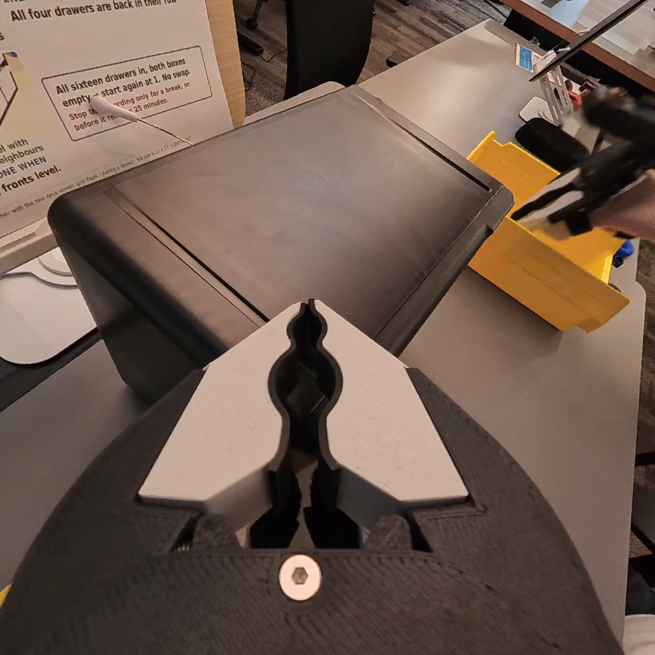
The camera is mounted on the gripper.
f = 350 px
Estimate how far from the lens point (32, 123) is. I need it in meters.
0.201 meters
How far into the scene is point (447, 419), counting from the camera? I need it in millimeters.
81 millimeters
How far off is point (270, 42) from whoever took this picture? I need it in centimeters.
231.8 centimeters
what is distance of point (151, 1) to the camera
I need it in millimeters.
234 millimeters
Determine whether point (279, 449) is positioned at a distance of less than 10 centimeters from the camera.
yes
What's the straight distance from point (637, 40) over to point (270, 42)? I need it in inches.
77.3 inches
